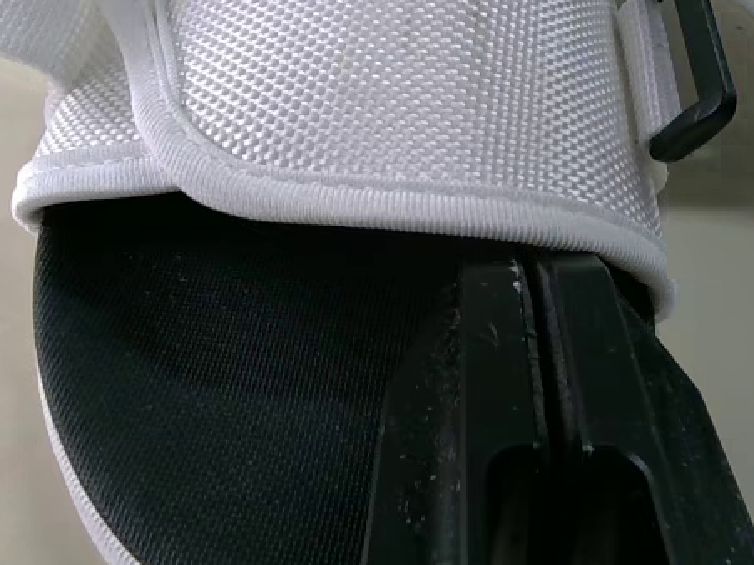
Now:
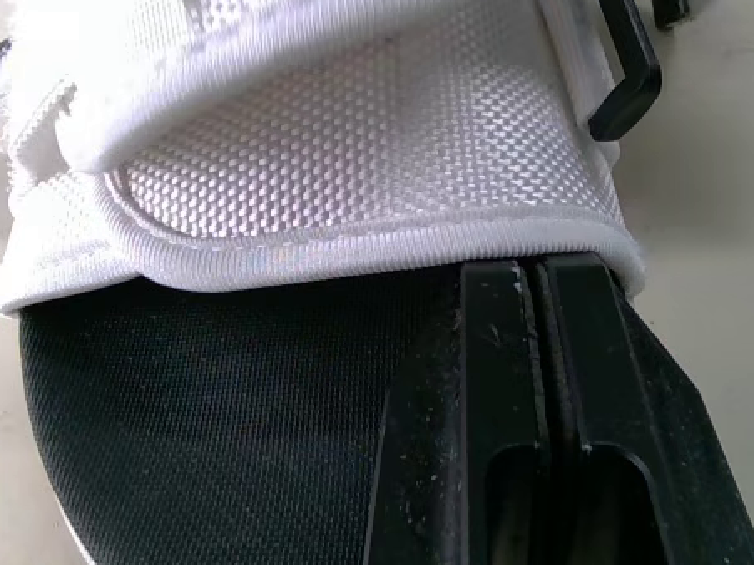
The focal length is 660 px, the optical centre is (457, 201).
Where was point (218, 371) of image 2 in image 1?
[235, 314]
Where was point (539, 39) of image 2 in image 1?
[612, 55]
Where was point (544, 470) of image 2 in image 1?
on the gripper
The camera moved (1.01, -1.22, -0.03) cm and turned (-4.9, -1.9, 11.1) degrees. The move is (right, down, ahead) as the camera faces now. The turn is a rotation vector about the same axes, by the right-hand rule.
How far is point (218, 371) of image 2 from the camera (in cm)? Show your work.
Match in image 1: (235, 314)
Lens distortion: small
With the camera's turn undone = (235, 314) rotated by (4.9, 1.9, -11.1) degrees = (282, 294)
Parallax in y = 294 − 371 = -77 px
Pixels from centre = 294 − 201 = 93 px
Depth = (focal length × move down − pixels from centre × move ahead) ÷ parallax = (660 × (-1.22) − 93 × (-0.03)) ÷ (-77) = (-805.2 − (-2.79)) ÷ (-77) = -802.41 ÷ (-77) = 10.4 cm
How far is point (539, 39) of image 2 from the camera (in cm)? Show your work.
Match in image 1: (612, 55)
Lens distortion: small
With the camera's turn undone = (612, 55) rotated by (4.9, 1.9, -11.1) degrees = (602, -37)
Parallax in y = -37 − 39 = -76 px
Pixels from centre = -37 − 201 = -238 px
Depth = (focal length × move down − pixels from centre × move ahead) ÷ parallax = (660 × (-1.22) − (-238) × (-0.03)) ÷ (-76) = (-805.2 − 7.14) ÷ (-76) = -812.34 ÷ (-76) = 10.7 cm
